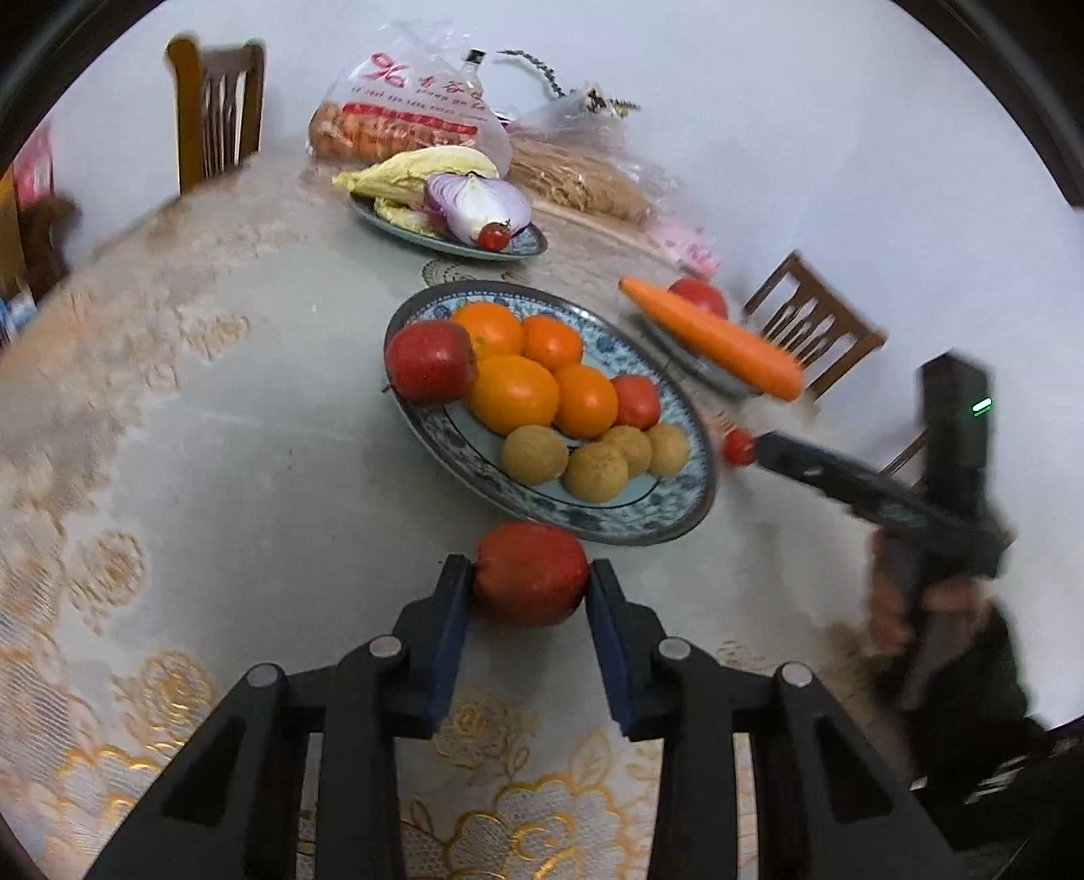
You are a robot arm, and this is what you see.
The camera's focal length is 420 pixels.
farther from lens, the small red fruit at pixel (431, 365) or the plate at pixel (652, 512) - The plate
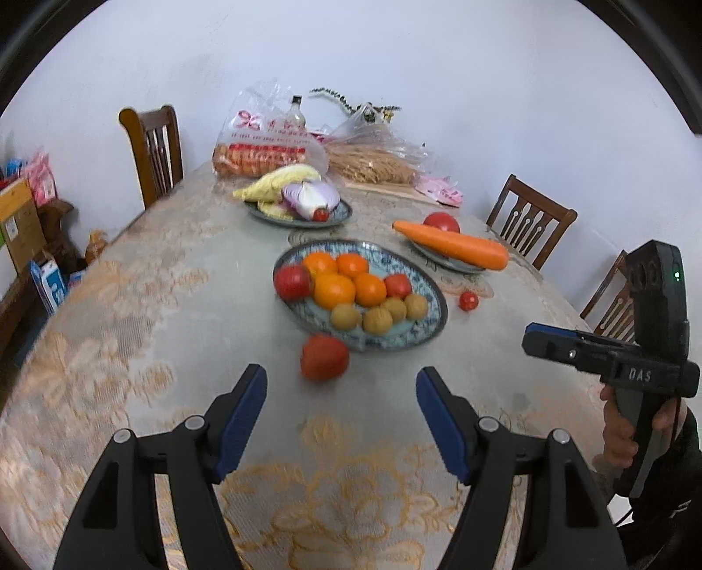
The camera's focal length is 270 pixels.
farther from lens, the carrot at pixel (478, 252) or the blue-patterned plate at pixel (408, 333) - The carrot
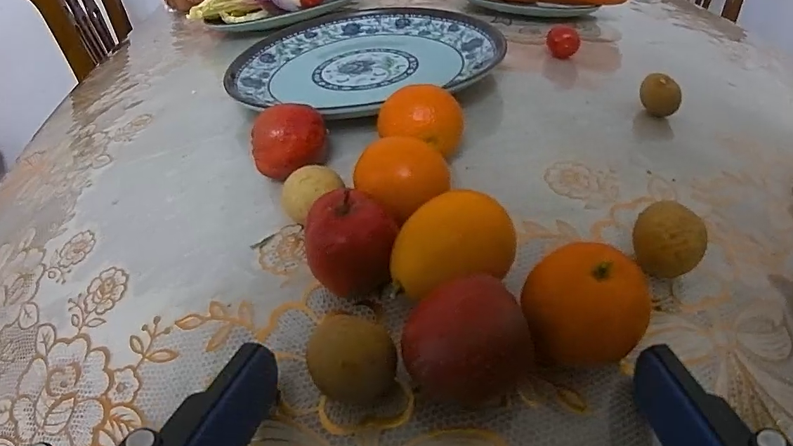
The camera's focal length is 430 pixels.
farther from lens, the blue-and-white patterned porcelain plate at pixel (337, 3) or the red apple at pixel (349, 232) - The blue-and-white patterned porcelain plate
